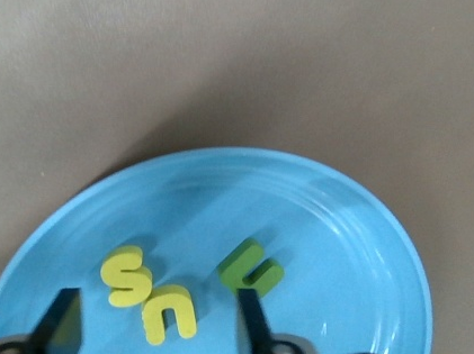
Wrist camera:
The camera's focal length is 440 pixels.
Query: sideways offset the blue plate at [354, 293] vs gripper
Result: Something like 8.9 centimeters to the right.
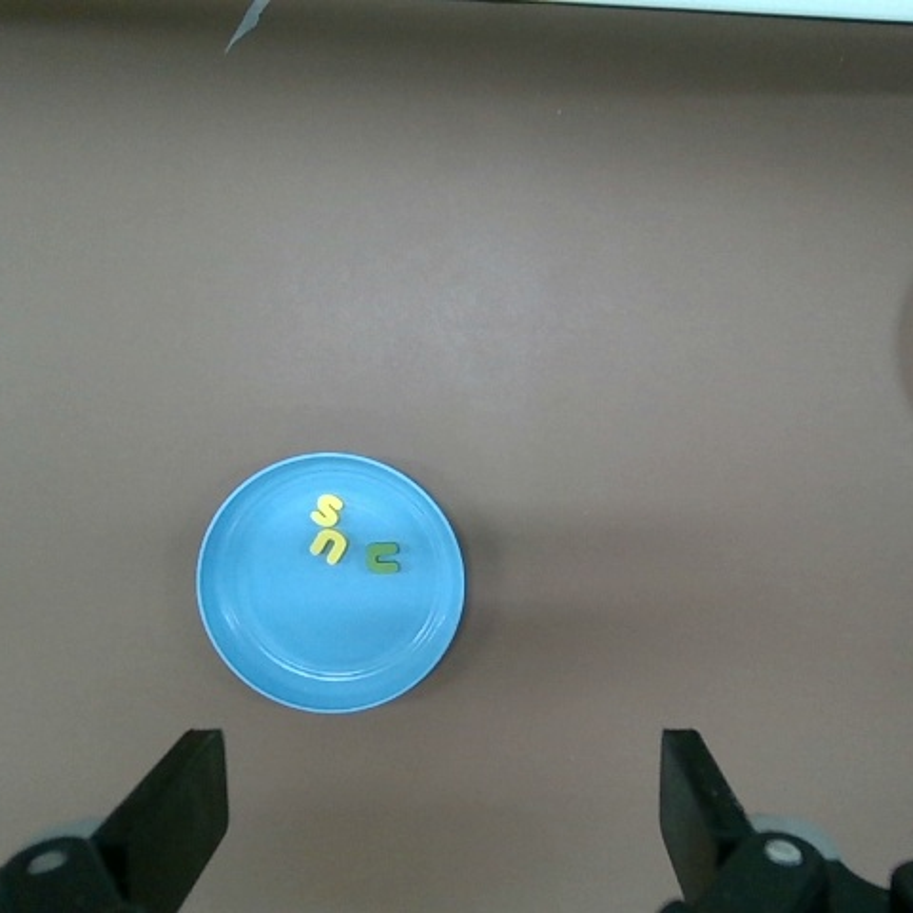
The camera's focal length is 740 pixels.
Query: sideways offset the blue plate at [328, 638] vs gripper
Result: Something like 11.8 centimeters to the left.
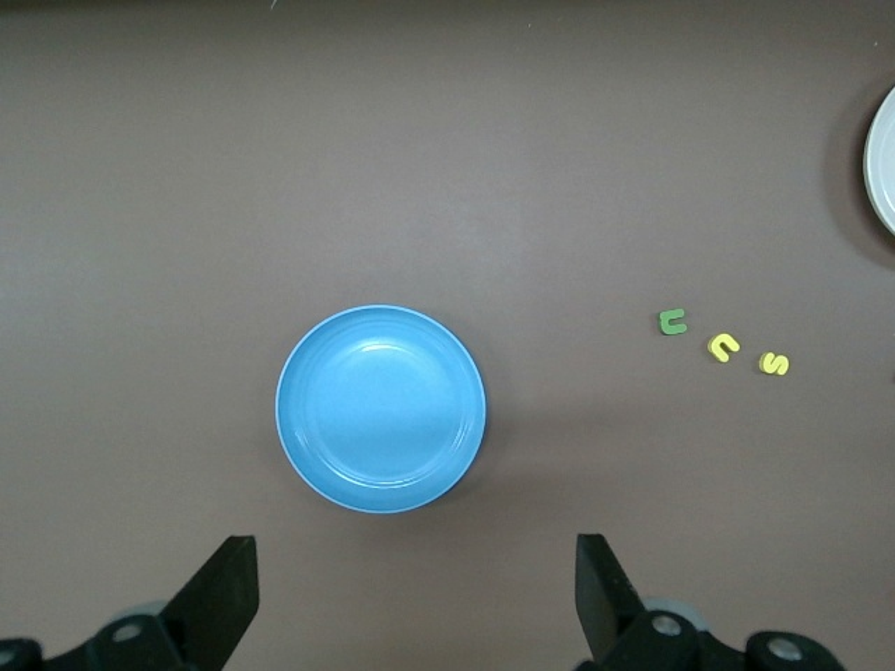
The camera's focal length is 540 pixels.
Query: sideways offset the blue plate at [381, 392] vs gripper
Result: Something like 5.9 centimeters to the left.
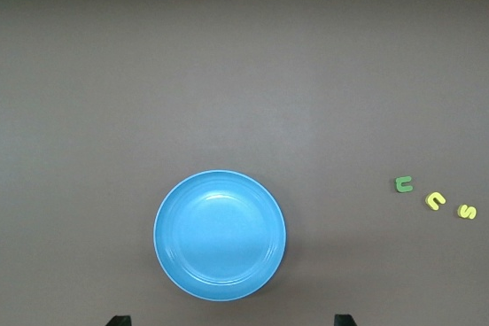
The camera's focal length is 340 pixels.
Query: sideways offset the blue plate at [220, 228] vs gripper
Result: Something like 4.4 centimeters to the left.
